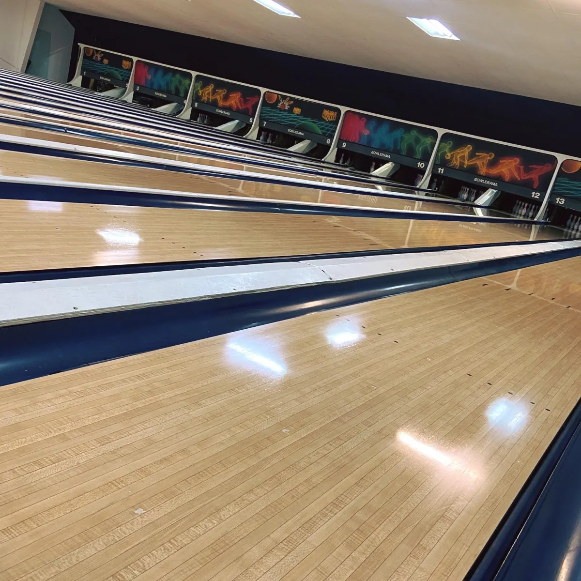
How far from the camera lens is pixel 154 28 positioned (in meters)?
10.5

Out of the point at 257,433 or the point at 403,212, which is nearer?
the point at 257,433

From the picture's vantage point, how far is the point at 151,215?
9.07 ft

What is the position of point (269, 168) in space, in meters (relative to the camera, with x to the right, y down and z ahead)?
(-0.21, -1.22, 5.78)

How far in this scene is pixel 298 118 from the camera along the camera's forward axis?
8938mm

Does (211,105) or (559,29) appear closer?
(559,29)

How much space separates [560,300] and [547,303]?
0.68ft

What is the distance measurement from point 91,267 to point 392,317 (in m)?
1.15

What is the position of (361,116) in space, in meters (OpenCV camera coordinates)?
(1.05, -2.55, 8.43)

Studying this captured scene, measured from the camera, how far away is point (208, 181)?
4.08 meters

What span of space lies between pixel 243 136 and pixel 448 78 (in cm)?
365

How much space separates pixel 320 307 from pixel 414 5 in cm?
269

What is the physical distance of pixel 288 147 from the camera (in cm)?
930

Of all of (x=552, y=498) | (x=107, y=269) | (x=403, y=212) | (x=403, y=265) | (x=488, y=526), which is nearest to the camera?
(x=488, y=526)

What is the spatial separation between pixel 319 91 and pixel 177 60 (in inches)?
125

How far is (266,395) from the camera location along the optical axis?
1414mm

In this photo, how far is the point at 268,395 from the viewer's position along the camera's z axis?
1415mm

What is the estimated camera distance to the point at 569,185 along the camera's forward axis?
22.9 feet

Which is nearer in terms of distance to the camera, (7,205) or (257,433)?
(257,433)

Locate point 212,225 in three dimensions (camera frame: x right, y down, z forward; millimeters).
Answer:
(-392, -329, 2906)

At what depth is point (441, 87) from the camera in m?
7.39

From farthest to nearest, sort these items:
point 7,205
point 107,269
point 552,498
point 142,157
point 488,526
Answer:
point 142,157 → point 7,205 → point 107,269 → point 552,498 → point 488,526

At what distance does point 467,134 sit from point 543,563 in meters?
7.32
